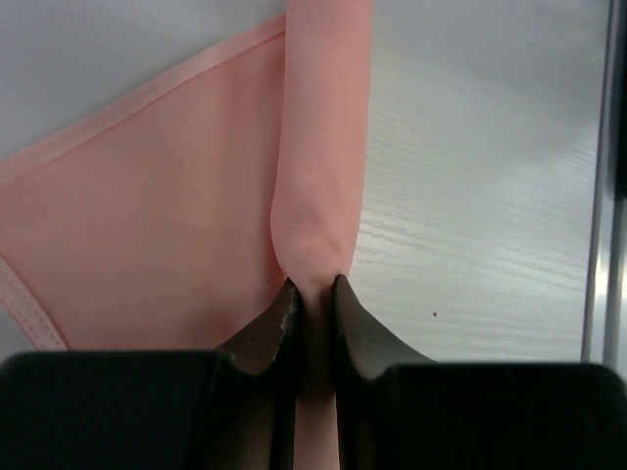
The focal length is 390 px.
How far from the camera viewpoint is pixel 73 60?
5.57 inches

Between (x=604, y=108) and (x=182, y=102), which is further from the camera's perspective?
(x=604, y=108)

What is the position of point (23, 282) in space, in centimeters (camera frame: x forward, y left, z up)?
(13.1, 10.2, -1.6)

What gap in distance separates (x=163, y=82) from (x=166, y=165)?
0.109 feet

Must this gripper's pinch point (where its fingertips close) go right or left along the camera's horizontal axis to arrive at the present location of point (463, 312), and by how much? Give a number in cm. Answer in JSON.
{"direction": "right", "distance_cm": 7.1}

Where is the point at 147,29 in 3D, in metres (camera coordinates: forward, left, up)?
(0.150, 0.068, 0.082)

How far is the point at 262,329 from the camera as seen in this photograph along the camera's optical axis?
0.310ft

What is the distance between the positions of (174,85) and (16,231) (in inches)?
3.07

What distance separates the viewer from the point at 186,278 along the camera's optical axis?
14.7 cm

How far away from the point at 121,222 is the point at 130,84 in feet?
0.176

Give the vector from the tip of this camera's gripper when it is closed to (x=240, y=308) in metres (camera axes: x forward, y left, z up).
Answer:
(0.003, 0.029, -0.010)

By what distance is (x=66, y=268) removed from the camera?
136 mm

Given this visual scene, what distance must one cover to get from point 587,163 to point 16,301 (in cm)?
27.6

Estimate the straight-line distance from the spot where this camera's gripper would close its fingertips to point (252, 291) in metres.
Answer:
0.026

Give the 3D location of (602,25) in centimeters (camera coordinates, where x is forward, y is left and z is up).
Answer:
(22.6, -16.9, 12.6)

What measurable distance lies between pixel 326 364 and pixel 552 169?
16.5 centimetres

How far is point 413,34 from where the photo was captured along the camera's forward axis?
0.613 ft

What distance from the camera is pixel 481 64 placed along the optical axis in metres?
0.198

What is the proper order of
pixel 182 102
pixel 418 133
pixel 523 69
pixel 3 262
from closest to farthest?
pixel 3 262 → pixel 182 102 → pixel 418 133 → pixel 523 69

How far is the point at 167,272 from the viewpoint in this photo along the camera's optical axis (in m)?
0.145

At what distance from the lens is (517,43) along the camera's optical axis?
0.206m

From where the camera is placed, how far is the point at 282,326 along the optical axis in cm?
9.6

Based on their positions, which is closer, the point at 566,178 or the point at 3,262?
the point at 3,262

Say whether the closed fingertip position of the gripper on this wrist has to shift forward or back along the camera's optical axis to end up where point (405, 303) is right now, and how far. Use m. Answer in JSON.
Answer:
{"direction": "forward", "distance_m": 0.025}

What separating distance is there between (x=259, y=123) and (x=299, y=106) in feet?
0.065

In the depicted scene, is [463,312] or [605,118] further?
[605,118]

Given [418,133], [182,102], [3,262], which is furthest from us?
[418,133]
